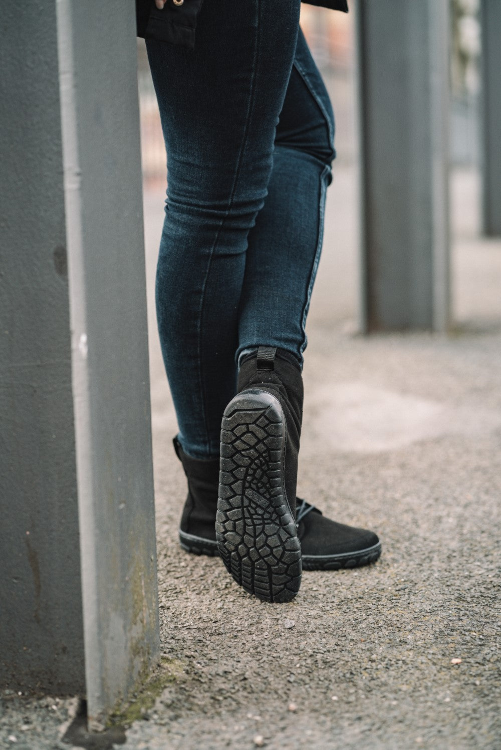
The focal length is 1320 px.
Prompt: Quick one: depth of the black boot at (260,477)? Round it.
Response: The distance from the camera to the black boot at (260,477) is 60 inches.

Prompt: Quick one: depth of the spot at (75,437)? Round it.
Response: The distance from the camera to the spot at (75,437) is 54 inches.

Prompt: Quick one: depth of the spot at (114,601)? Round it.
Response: The distance from the camera to the spot at (114,601) is 55 inches.

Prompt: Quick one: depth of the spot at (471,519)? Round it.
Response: The distance from the camera to the spot at (471,519) is 77 inches.

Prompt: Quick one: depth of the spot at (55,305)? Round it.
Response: The distance from the camera to the spot at (55,305) is 54 inches.

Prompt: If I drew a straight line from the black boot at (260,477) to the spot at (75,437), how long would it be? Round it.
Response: As the crow flies, the black boot at (260,477) to the spot at (75,437) is 10 inches.

